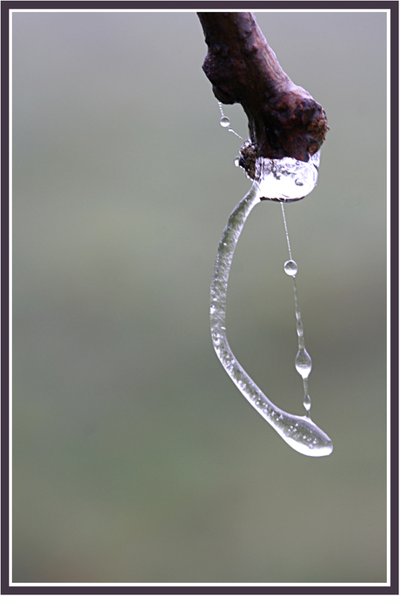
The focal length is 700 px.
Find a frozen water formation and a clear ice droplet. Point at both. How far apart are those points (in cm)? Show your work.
Frozen water formation: at (250, 390), depth ≈ 8.1 cm
Clear ice droplet: at (286, 177), depth ≈ 7.1 cm
Difference across the image ≈ 2.3 cm
Depth difference = 8.1 - 7.1 = 1.0 cm
Total distance = √(difference across the image² + depth difference²) = √(2.3² + 1.0²) = 2.5 cm
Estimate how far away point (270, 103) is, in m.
0.067
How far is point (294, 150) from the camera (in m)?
0.069
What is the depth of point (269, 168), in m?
0.072
